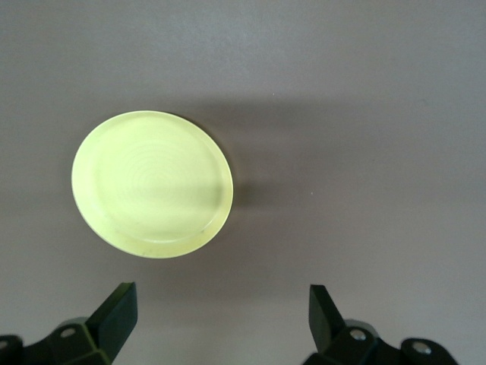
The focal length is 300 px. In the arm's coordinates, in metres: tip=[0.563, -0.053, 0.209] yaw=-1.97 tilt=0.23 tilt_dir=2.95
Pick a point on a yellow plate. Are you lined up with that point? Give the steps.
Yellow plate: at (152, 185)
Going straight down, the gripper lands at: (225, 177)
Offset right in the image ≈ -0.090 m
Offset up in the image ≈ -0.008 m
Image right, in the arm's axes = (cos(yaw), sin(yaw)) = (cos(-1.97), sin(-1.97)) = (-0.389, -0.921)
Image up, in the arm's axes = (-sin(yaw), cos(yaw)) = (0.921, -0.389)
Move = offset right × image right + offset up × image up = -0.090 × (-0.389, -0.921) + (-0.008) × (0.921, -0.389) = (0.028, 0.086) m
Goal = tip + move = (0.563, -0.053) + (0.028, 0.086) = (0.591, 0.033) m
Distance to move = √(0.028² + 0.086²) = 0.090 m
Lined up (within 0.02 m)? 0.090 ≥ 0.02, so no
